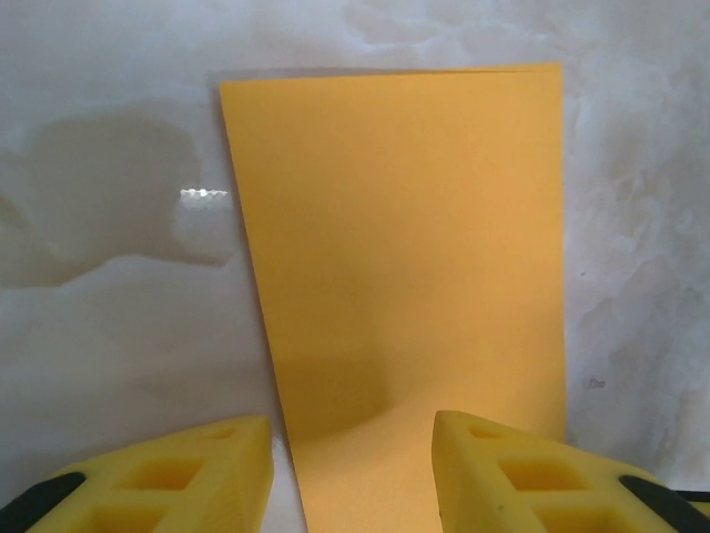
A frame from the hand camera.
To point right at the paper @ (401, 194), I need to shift 1.1 centimeters to the right and 4.4 centimeters up.
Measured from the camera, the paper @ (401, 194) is 9.9 centimeters away.
